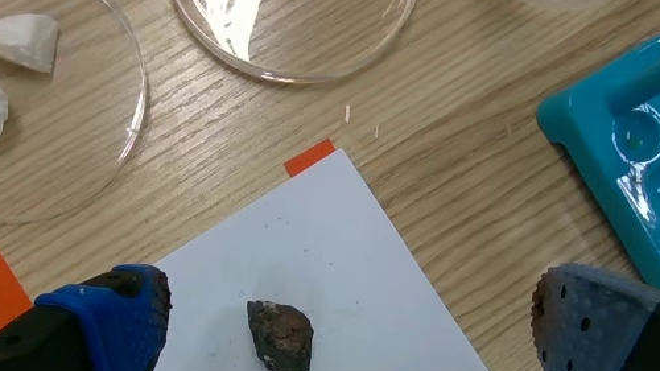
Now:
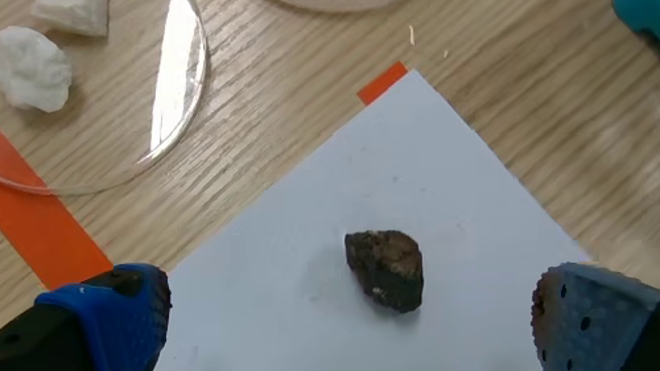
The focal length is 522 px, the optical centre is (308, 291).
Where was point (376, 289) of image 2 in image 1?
[267, 357]
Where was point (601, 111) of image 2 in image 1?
[509, 213]
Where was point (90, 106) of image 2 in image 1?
[26, 139]
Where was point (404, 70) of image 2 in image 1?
[332, 148]
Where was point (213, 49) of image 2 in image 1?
[153, 101]
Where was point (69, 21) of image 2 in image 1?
[12, 57]
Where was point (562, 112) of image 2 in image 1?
[473, 209]
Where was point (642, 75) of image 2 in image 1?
[551, 185]
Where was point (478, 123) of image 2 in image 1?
[393, 209]
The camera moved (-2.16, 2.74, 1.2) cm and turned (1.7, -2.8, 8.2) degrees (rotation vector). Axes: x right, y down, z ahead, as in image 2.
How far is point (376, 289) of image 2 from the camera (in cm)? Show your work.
Match in image 1: (267, 357)
Lens distortion: small
Without the rotation = (267, 357) rotated by (-1.7, 2.8, -8.2) degrees = (303, 376)
Shift in y = 376 - 289 = 87 px
Pixels from centre = 376 - 291 = 85 px
Depth = (focal length * move down - pixels from centre * move ahead) / shift = (522 * 2.74 - 85 * 1.2) / 87 = (1430.28 - 102) / 87 = 1328.28 / 87 = 15.3 cm
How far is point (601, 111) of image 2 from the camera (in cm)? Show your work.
Match in image 1: (509, 213)
Lens distortion: small
Without the rotation = (509, 213) rotated by (-1.7, 2.8, -8.2) degrees = (525, 197)
Shift in y = 197 - 111 = 86 px
Pixels from centre = 197 - 291 = -94 px
Depth = (focal length * move down - pixels from centre * move ahead) / shift = (522 * 2.74 - (-94) * 1.2) / 86 = (1430.28 - (-112.8)) / 86 = 1543.08 / 86 = 17.9 cm
